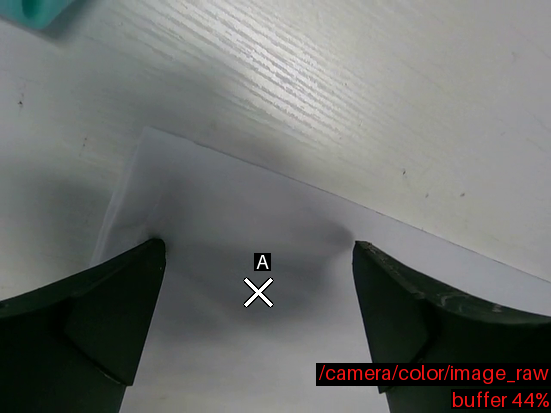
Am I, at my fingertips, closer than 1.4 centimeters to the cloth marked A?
no

